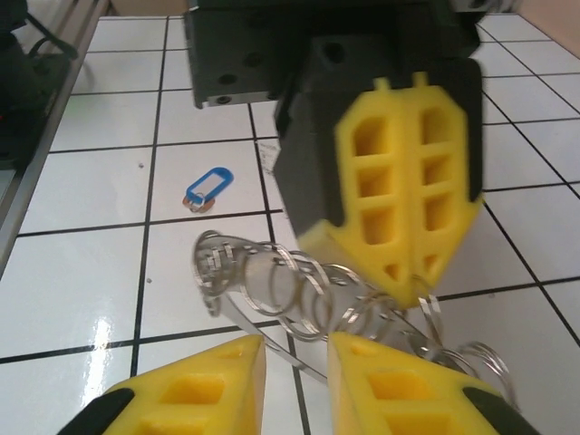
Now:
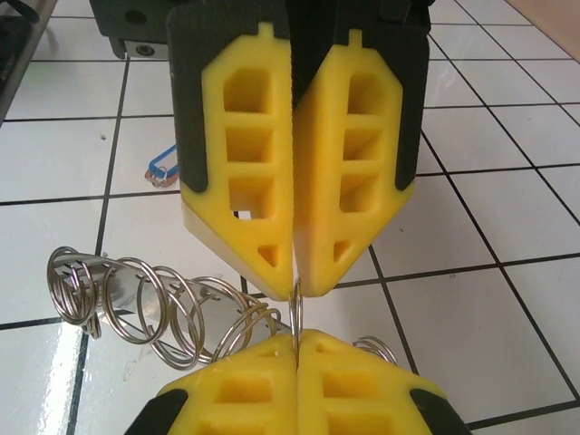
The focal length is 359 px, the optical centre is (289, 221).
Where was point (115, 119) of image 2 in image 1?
[151, 147]
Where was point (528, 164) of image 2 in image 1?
[560, 180]
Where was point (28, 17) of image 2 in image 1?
[69, 54]
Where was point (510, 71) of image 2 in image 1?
[533, 86]
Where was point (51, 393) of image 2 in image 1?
hidden
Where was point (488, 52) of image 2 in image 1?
[509, 68]
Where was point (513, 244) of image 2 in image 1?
[551, 262]
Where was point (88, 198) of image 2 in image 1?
[129, 225]
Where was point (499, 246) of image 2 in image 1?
[537, 265]
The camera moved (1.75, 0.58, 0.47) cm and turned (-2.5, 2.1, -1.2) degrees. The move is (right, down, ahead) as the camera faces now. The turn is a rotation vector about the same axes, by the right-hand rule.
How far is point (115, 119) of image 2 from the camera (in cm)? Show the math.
Same point in image 1: (151, 147)
Lens distortion: small
Corrected for the turn = (151, 147) rotated by (2.5, -2.1, 1.2) degrees = (136, 126)
Parallax in x = 136 - 115 = 21 px
Pixels from centre = 136 - 289 = -153 px
Depth = (focal length * move right - pixels from centre * move ahead) / parallax = (359 * 1.75 - (-153) * 0.47) / 21 = (628.25 - (-71.91)) / 21 = 700.16 / 21 = 33.3 cm
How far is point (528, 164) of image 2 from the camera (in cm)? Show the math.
Same point in image 1: (560, 180)
Lens distortion: small
Corrected for the turn = (560, 180) rotated by (2.5, -2.1, 1.2) degrees = (542, 171)
Parallax in x = 542 - 528 = 14 px
Pixels from centre = 542 - 289 = 253 px
Depth = (focal length * move right - pixels from centre * move ahead) / parallax = (359 * 1.75 - 253 * 0.47) / 14 = (628.25 - 118.91) / 14 = 509.34 / 14 = 36.4 cm
